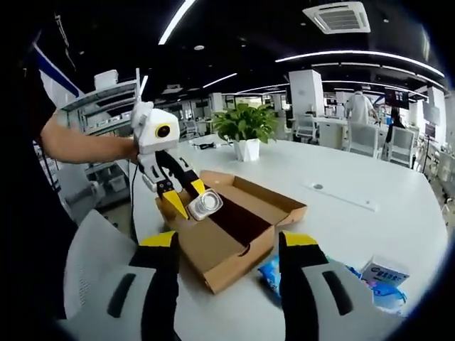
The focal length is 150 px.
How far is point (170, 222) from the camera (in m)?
0.41
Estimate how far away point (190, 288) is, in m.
0.22
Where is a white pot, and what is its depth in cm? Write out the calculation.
Location: (247, 149)
Endpoints: (235, 151), (258, 149)
Apparent size = √((258 - 235)² + (151 - 149)²) = 23 px
Physical size ≈ 13.4 cm
Depth = focal length × physical size / apparent size = 150 × 13.4 / 23 = 87.4 cm
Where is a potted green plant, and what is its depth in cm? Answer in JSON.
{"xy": [249, 126], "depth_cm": 75.4}
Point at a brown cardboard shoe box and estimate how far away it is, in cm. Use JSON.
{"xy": [223, 245], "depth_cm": 32.6}
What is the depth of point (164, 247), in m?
0.08
